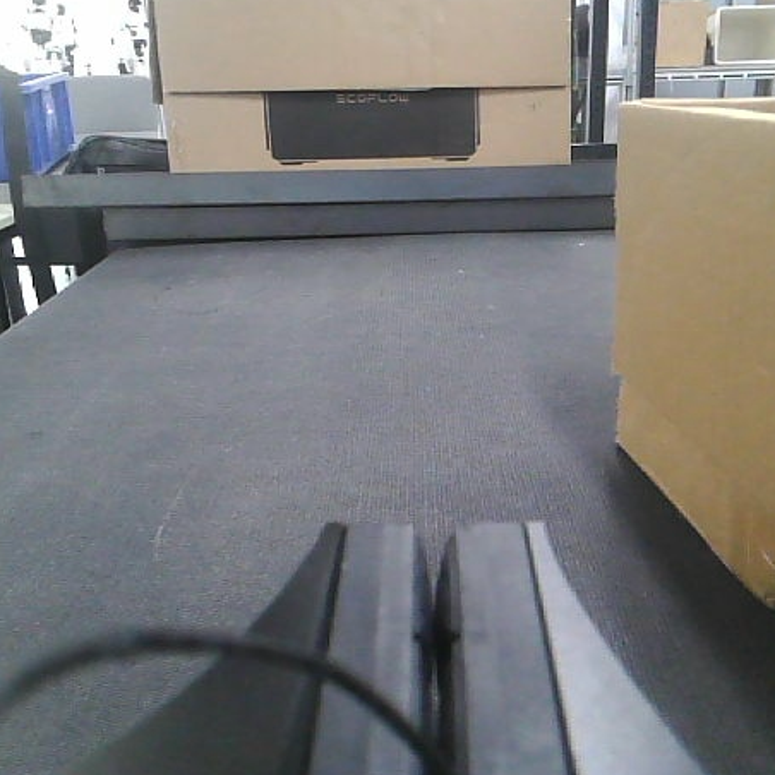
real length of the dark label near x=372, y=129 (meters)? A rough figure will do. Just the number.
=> 0.26
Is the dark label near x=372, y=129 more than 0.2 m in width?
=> No
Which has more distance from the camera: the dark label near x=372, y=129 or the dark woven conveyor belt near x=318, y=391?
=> dark label
